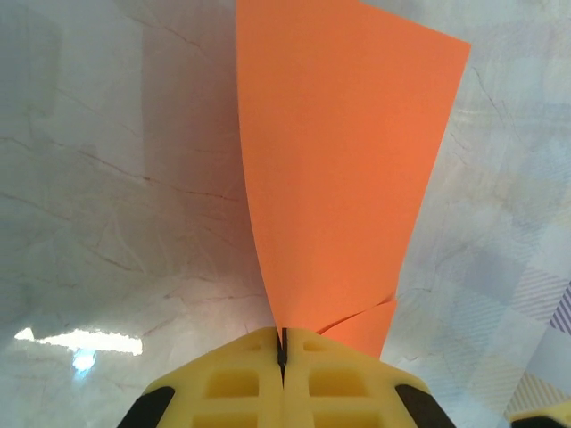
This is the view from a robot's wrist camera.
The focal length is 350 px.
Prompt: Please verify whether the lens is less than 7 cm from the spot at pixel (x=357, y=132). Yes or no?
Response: No.

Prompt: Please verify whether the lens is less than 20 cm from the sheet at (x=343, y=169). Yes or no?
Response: Yes.

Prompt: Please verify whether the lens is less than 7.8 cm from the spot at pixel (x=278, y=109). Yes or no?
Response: No.

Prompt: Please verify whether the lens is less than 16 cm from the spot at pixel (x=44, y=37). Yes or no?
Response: Yes.

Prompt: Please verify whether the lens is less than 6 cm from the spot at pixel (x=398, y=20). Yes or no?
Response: No.

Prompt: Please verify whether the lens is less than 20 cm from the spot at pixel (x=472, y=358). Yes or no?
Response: No.

